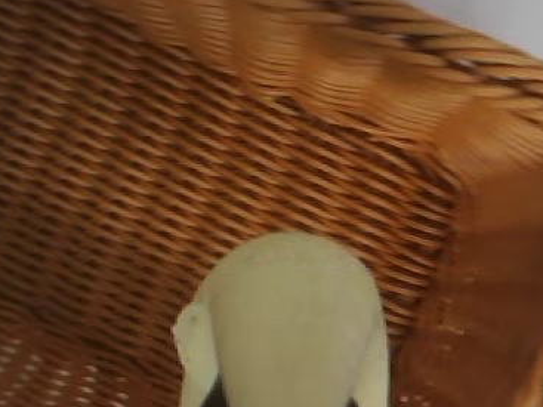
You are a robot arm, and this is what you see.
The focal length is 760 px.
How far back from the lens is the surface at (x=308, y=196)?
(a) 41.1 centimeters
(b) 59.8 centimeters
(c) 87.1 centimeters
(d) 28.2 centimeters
d

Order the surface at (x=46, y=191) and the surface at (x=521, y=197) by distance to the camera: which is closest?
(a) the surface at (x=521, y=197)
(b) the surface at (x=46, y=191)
a

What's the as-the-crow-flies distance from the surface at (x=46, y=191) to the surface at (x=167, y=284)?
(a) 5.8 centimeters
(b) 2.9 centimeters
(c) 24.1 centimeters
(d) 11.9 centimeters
a

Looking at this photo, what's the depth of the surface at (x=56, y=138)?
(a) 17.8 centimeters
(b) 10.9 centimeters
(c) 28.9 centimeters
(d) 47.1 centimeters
c

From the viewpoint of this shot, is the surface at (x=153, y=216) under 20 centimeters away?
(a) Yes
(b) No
b

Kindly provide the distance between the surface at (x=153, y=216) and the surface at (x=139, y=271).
2.2 centimeters

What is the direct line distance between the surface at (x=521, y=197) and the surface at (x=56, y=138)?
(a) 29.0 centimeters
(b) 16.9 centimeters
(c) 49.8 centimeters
b

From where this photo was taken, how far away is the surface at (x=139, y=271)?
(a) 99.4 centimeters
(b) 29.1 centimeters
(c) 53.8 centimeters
b

